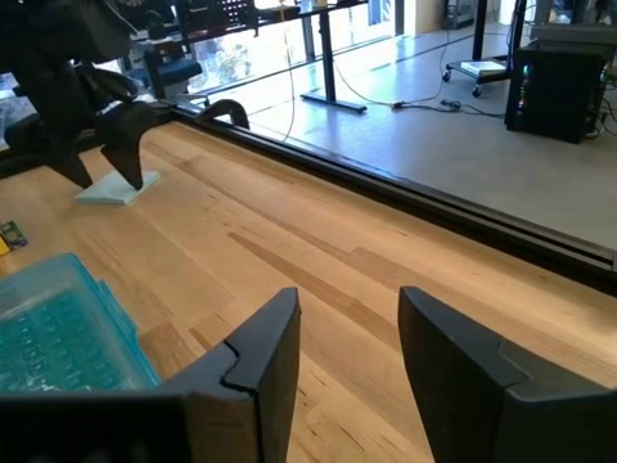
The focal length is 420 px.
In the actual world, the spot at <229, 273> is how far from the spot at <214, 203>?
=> In the real scene, the spot at <229, 273> and the spot at <214, 203> are separated by 13.5 cm, point to point.
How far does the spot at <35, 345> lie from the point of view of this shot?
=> The spot at <35, 345> lies at roughly 32.1 cm from the camera.
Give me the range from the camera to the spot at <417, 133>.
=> Looking through the camera, the spot at <417, 133> is about 281.0 cm away.
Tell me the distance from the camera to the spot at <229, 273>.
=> Relative to the camera, the spot at <229, 273> sits at a depth of 37.5 cm.
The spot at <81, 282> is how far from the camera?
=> Seen from the camera, the spot at <81, 282> lies at a depth of 36.8 cm.
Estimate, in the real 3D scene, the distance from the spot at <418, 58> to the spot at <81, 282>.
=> The real-world distance between the spot at <418, 58> and the spot at <81, 282> is approximately 467.6 cm.
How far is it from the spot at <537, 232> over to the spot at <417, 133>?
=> The direct distance between the spot at <537, 232> and the spot at <417, 133> works out to 261.5 cm.
